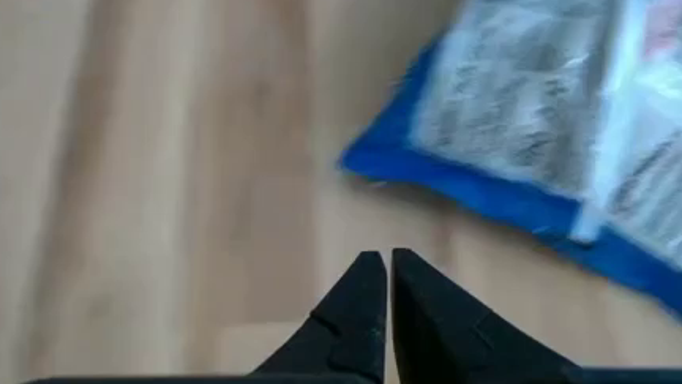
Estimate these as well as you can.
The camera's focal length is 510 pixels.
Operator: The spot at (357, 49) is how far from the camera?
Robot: Estimated at 195 millimetres.
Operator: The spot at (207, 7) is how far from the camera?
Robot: Estimated at 202 millimetres.
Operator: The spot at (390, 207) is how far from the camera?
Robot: Estimated at 169 millimetres.
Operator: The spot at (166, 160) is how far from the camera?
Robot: Estimated at 174 millimetres.
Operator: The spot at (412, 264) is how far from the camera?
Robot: Estimated at 97 millimetres.
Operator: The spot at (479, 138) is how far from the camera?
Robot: Estimated at 154 millimetres.
